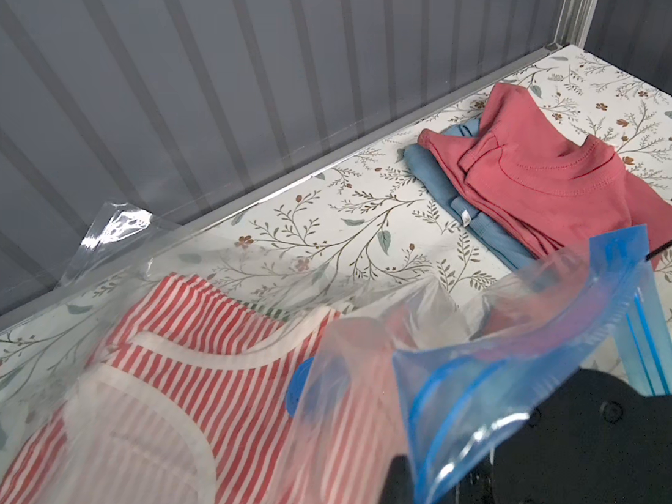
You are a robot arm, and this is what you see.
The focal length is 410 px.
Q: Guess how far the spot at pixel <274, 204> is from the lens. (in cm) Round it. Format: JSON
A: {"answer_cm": 50}
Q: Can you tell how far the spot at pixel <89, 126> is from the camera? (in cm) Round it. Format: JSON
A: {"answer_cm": 42}
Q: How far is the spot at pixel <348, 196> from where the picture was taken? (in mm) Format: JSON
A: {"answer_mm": 493}
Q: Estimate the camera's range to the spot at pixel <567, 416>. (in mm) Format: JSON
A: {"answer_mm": 110}
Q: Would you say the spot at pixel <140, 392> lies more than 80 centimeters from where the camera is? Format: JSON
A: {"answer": false}
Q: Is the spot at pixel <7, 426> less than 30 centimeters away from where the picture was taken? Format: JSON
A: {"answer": false}
